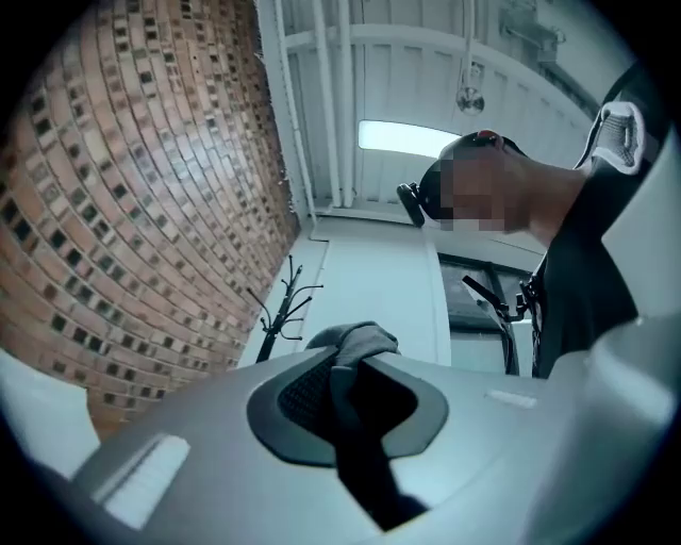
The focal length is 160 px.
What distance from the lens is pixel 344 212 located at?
5.703ft

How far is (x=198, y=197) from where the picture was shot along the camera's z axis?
542mm

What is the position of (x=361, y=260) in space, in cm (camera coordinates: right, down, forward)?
(19.8, -8.5, 144.8)

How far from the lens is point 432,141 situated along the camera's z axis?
0.823 meters

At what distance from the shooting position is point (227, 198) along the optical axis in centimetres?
70.7

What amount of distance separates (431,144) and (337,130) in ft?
2.421

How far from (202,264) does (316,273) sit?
87.5 cm

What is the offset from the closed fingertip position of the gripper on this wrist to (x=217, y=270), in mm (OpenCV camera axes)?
(-651, -46, 623)

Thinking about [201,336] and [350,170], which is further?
[350,170]

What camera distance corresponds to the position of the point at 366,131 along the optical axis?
2.900 ft

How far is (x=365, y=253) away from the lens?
58.94 inches

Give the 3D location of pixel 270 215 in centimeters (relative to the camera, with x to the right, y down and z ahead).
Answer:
(-52.1, -41.1, 113.6)

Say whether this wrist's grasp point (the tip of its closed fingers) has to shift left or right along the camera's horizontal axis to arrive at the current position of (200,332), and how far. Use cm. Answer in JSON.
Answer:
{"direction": "left", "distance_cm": 71.2}

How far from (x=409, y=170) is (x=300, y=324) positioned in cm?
174.7

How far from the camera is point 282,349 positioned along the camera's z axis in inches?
39.16

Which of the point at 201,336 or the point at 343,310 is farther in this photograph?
the point at 343,310

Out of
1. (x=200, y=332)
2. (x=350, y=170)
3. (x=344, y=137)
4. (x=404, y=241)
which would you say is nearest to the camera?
(x=200, y=332)

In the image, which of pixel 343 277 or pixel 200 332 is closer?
pixel 200 332

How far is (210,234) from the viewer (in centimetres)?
65.2

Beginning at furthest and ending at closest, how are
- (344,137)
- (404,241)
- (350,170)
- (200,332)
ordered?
(404,241)
(350,170)
(344,137)
(200,332)

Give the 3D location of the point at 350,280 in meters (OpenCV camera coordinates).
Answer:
(0.092, 0.090, 1.319)

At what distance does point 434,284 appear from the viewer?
1248mm

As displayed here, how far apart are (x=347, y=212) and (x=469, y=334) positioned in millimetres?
1821

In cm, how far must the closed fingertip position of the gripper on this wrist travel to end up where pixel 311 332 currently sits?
105.1

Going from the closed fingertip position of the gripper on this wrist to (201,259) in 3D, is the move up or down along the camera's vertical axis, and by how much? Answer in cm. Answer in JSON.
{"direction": "up", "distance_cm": 10.2}

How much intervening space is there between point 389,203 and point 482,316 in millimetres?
1645

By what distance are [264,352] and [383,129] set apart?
1457 millimetres
